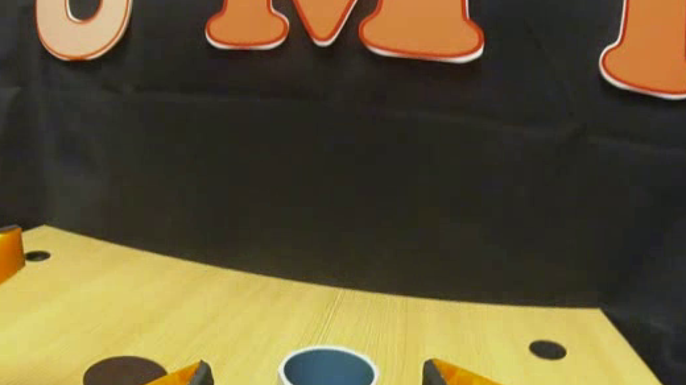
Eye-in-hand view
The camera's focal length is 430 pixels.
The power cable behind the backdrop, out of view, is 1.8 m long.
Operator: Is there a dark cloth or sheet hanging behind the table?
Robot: Yes, a dark sheet hangs behind the table.
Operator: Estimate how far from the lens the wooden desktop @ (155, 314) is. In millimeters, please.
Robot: Estimated at 478 mm.
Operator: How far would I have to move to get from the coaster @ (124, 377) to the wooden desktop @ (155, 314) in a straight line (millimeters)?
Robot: It's about 145 mm.
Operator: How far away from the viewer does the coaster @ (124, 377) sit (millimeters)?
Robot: The coaster @ (124, 377) sits about 338 mm away.
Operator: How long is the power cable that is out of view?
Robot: 1.8 m
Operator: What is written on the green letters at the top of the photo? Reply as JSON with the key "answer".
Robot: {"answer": "The letters at the top are orange, not green, and they are cut off by the edge of the photo, though one looks like an M."}
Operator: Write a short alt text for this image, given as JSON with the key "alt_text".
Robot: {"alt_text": "A gripper's view of a light wooden tabletop with a round open container, in front of a dark backdrop."}
